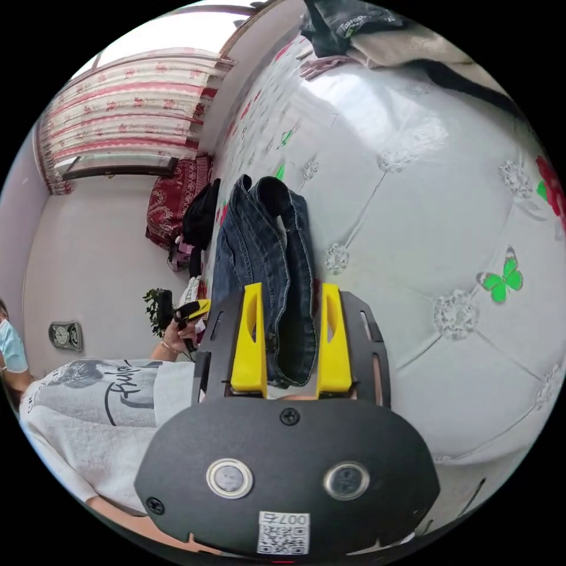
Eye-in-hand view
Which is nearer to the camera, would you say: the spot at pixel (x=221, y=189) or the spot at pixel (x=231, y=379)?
The spot at pixel (x=231, y=379) sits closer.
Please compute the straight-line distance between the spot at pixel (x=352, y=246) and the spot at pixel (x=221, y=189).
Estimated: 1.03 meters.
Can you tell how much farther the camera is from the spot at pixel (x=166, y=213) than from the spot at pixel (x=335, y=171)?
Roughly 1.19 meters farther from the camera.
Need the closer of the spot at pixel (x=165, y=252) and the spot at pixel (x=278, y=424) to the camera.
The spot at pixel (x=278, y=424), by the look of it.
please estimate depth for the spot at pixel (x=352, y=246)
Roughly 0.16 meters from the viewpoint.
